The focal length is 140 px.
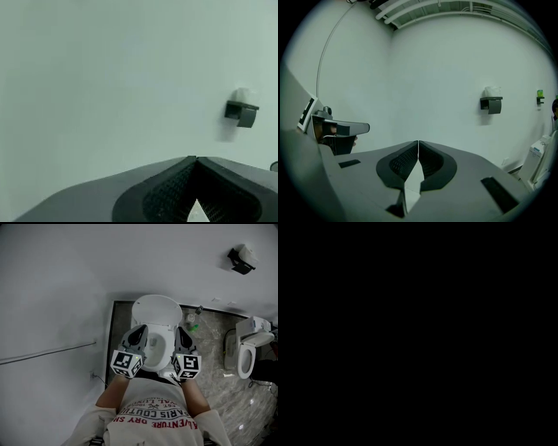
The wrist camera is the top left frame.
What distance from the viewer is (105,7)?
54.4 centimetres

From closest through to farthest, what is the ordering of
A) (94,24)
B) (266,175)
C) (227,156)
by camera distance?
(266,175) → (94,24) → (227,156)

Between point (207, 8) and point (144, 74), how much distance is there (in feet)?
1.660

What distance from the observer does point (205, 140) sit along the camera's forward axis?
71.6cm

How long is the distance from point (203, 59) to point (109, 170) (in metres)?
0.680

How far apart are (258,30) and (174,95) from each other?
791mm

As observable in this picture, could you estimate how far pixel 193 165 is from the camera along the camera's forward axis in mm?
99

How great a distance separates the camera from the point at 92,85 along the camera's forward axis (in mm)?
594

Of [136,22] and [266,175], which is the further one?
[136,22]

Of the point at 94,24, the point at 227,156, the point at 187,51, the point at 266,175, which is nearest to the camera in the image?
the point at 266,175

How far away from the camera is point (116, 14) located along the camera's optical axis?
0.557m

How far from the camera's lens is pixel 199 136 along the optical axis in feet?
2.322

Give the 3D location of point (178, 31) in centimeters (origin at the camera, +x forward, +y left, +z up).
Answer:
(60.2, -16.5, 37.4)

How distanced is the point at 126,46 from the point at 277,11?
1322mm

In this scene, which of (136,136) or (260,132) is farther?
(260,132)

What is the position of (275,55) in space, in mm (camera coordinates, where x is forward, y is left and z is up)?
(724, -1016, 414)

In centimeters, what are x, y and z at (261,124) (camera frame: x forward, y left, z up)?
(78.4, -83.0, -12.9)

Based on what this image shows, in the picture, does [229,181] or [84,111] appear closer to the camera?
[229,181]

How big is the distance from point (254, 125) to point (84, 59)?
3.419 ft

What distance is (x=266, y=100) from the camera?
76.6 centimetres

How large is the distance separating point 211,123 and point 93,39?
2.227 ft

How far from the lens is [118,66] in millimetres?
596

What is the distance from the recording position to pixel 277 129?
83.3cm
